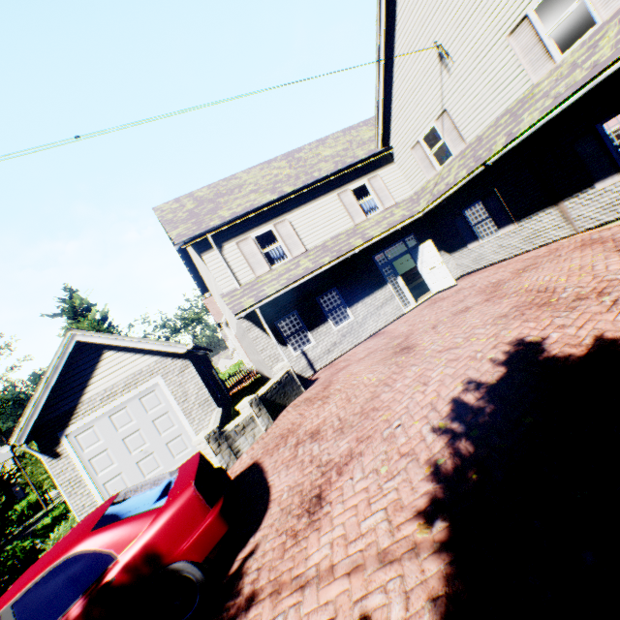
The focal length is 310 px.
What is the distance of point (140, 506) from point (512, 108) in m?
13.2

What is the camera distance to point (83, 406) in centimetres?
1042

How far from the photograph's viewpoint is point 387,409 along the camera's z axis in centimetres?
502

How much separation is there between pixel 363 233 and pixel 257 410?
27.9 ft

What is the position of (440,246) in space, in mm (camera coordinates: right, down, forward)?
(6209, -3024, 14773)

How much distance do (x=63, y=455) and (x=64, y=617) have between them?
889cm

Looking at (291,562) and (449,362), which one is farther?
(449,362)

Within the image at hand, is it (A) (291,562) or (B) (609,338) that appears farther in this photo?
(B) (609,338)

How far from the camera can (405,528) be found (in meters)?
2.76

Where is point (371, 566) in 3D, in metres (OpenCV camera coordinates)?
(0.53, 2.21, 2.67)

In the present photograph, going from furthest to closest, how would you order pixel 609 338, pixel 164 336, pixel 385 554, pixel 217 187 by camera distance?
pixel 164 336
pixel 217 187
pixel 609 338
pixel 385 554

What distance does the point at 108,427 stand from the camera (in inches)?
415

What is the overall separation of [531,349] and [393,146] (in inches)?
512

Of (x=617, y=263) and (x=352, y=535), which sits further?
(x=617, y=263)

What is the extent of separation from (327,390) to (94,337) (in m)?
8.10

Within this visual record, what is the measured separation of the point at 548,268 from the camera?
7633 millimetres

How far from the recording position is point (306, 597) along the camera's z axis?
282 cm

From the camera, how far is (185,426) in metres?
11.1

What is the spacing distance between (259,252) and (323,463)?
31.0 ft

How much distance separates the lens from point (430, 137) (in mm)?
15594

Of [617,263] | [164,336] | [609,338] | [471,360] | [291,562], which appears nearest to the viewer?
[291,562]

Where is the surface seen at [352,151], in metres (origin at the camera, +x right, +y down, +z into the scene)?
(2.11, -7.94, 15.54)

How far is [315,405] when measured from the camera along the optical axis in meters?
7.37
